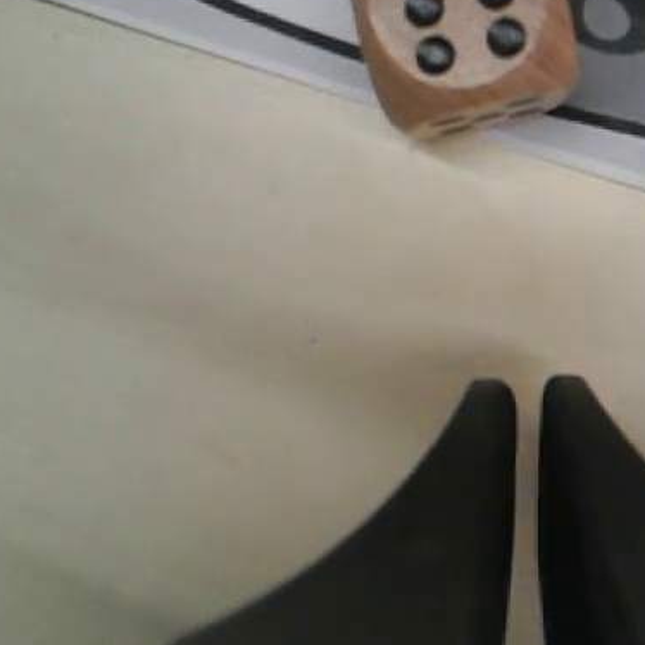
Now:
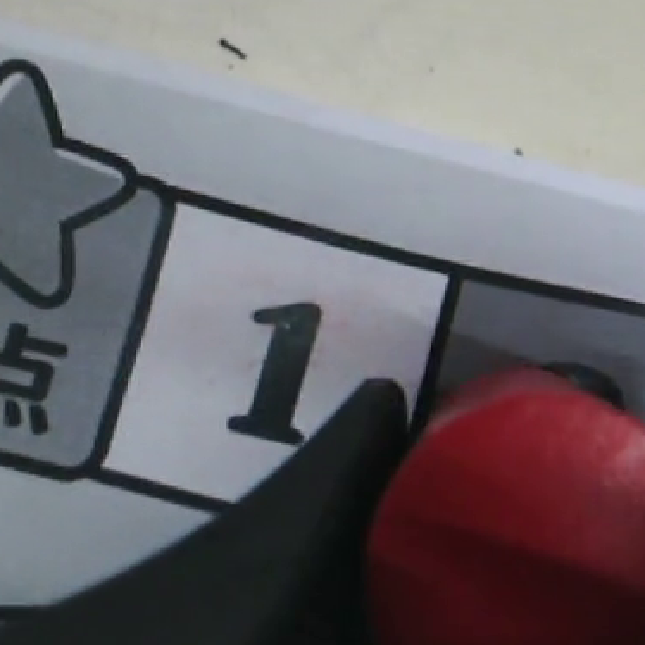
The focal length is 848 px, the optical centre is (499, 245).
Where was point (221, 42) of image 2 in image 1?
out of view
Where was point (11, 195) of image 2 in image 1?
out of view
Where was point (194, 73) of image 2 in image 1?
out of view
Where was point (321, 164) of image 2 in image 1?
out of view
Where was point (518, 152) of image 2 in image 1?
out of view
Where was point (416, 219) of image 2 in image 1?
out of view
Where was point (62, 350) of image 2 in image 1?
out of view
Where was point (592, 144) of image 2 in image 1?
out of view
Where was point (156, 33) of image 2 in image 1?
out of view
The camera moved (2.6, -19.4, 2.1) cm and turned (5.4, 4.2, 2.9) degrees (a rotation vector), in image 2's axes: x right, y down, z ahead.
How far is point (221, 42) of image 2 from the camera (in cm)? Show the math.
In image 1: out of view, so can't triangulate
Depth by eye: about 14.1 cm
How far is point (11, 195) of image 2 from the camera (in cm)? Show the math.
In image 1: out of view, so can't triangulate
Depth by eye: about 13.9 cm
